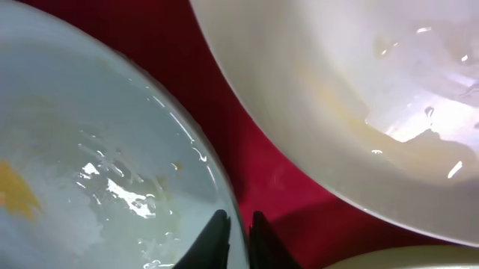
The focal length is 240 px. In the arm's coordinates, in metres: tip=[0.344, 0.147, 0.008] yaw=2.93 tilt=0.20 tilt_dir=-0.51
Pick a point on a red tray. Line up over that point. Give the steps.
Red tray: at (277, 172)
Spot straight below the gripper: (241, 205)
Gap right in the picture: about 0.014 m
Gap up in the picture: about 0.017 m
Picture right, in the arm's axes = (cos(yaw), sin(yaw)) = (cos(2.93), sin(2.93)) = (-0.978, 0.210)
Picture up, in the arm's axes = (-sin(yaw), cos(yaw)) = (-0.210, -0.978)
Move = gap right * picture right + gap up * picture up = 0.014 * (-0.978, 0.210) + 0.017 * (-0.210, -0.978) = (-0.017, -0.014) m
Target = tip + move = (0.344, 0.147) + (-0.017, -0.014) = (0.327, 0.133) m
Length of the move = sqrt((-0.017)^2 + (-0.014)^2) = 0.022 m
Lined up already (within 0.02 m)? 0.022 >= 0.02, so no
